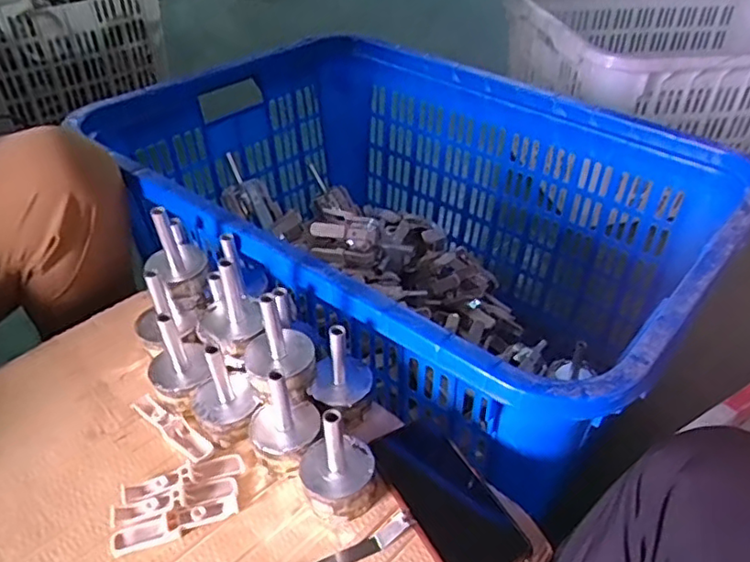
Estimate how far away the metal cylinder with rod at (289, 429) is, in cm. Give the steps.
Edges: (307, 400), (264, 465)
Physical size ≈ 6.8 cm
Apparent size = √((307 - 264)² + (465 - 400)²) = 78 px
Focal length ≈ 610 px
Depth = focal length × physical size / apparent size = 610 × 6.8 / 78 = 53.2 cm
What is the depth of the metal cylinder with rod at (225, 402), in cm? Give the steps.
Edges: (204, 351), (249, 424)
Physical size ≈ 7.8 cm
Apparent size = √((249 - 204)² + (424 - 351)²) = 86 px
Depth = focal length × physical size / apparent size = 610 × 7.8 / 86 = 55.3 cm
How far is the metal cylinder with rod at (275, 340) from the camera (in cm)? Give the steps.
Edges: (268, 293), (268, 398)
Physical size ≈ 9.3 cm
Apparent size = 398 - 293 = 105 px
Depth = focal length × physical size / apparent size = 610 × 9.3 / 105 = 54.0 cm
